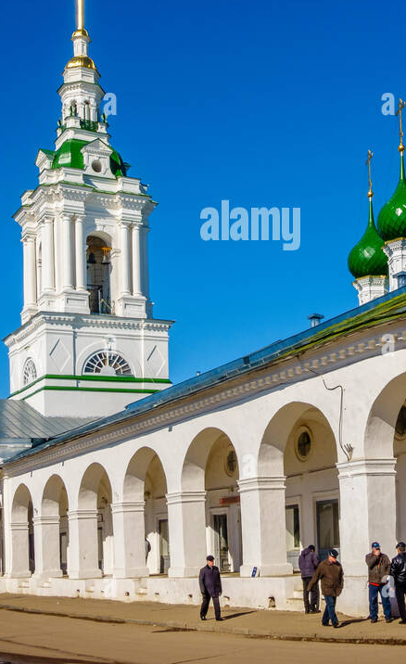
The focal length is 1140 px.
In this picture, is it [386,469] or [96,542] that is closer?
[386,469]

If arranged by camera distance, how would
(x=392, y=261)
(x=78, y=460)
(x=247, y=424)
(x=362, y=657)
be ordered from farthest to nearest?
(x=392, y=261)
(x=78, y=460)
(x=247, y=424)
(x=362, y=657)

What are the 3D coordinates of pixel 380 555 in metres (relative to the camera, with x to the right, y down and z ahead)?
(2.75, 3.47, 17.85)

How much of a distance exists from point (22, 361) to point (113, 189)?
8.78 m

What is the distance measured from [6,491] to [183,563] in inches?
729

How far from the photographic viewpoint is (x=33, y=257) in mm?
53070

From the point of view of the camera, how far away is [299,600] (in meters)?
21.7

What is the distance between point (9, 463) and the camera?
42880 millimetres

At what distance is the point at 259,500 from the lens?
23194mm

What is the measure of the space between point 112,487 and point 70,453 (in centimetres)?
430

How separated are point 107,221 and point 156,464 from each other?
18000 mm

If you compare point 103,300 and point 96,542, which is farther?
point 103,300

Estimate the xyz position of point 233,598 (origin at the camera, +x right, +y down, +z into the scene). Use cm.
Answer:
(63, 547, 2385)

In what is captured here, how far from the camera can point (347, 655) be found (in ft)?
48.5

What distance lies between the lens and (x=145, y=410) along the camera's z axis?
28403 mm

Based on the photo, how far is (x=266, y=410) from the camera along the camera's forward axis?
2292cm

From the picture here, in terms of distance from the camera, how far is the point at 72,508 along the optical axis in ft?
116

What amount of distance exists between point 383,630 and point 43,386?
33164 mm

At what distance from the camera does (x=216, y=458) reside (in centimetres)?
3317

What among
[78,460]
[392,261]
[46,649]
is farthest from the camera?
[392,261]

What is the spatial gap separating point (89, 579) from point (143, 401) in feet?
18.8

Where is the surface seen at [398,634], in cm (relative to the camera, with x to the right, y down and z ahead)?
(271, 420, 1604)

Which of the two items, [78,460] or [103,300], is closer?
[78,460]
